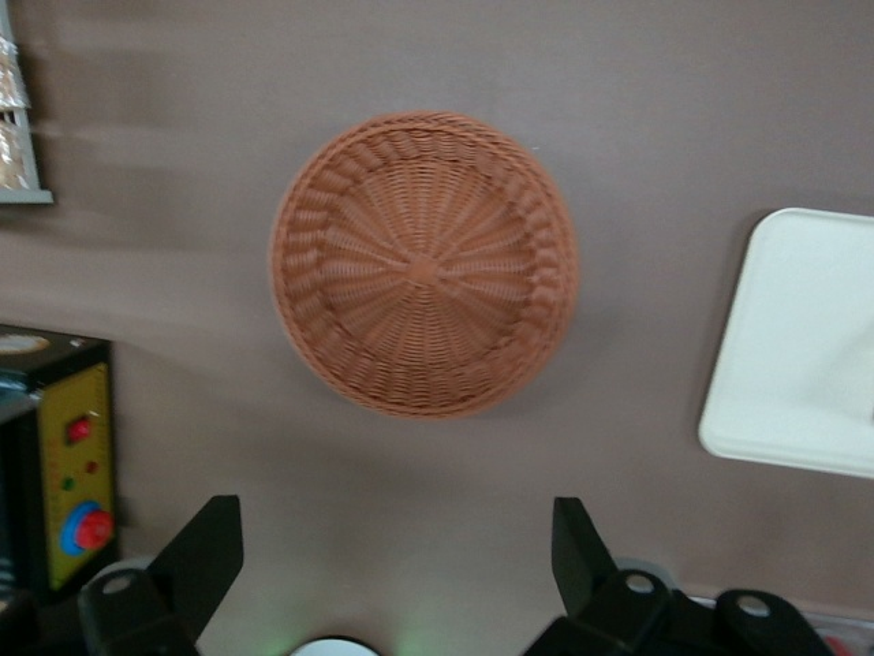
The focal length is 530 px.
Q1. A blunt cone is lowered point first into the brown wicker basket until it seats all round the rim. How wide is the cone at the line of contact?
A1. 27.4 cm

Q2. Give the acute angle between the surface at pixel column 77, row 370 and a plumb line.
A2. 2 deg

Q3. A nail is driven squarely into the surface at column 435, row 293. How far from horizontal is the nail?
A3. 89 deg

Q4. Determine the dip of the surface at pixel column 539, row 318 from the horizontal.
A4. 55 deg

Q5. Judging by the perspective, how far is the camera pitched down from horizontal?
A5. 75 deg

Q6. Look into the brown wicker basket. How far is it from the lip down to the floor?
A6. 4.8 cm

